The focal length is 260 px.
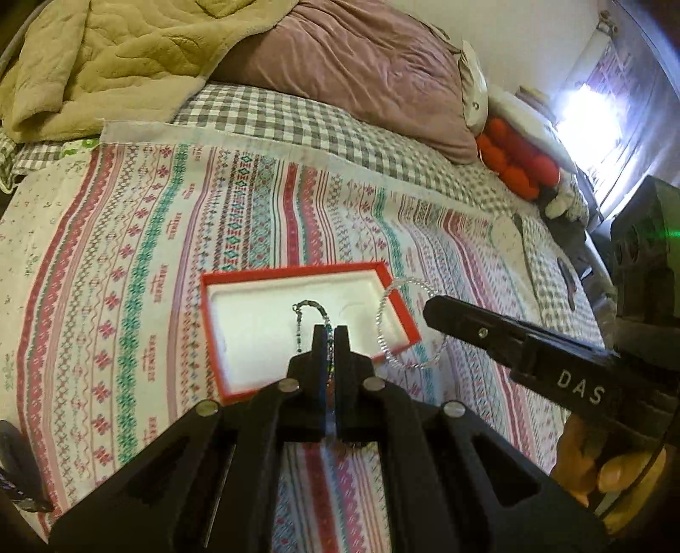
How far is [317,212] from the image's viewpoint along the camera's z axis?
36.7cm

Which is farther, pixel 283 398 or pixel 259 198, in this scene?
pixel 259 198

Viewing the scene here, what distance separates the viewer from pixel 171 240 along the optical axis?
0.24 meters

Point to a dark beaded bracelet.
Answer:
[321, 310]

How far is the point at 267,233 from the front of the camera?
0.29 metres

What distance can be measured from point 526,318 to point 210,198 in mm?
603

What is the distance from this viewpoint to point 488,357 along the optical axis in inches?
12.97

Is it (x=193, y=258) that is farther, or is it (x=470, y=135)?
(x=470, y=135)

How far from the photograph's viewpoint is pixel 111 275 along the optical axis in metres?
0.19

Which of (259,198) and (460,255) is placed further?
(460,255)

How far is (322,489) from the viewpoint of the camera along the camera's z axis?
0.17 meters

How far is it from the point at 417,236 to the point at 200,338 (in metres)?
0.35

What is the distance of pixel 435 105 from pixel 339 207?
0.54m

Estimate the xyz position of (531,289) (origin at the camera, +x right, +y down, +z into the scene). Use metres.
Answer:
(0.482, 0.050, 0.486)

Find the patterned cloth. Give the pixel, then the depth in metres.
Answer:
(148,255), 0.218 metres

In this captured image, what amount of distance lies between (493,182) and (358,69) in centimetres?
56.5

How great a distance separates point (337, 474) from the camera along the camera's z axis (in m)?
0.18

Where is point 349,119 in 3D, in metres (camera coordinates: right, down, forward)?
(0.041, -0.313, 0.487)

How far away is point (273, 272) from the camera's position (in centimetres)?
21.4
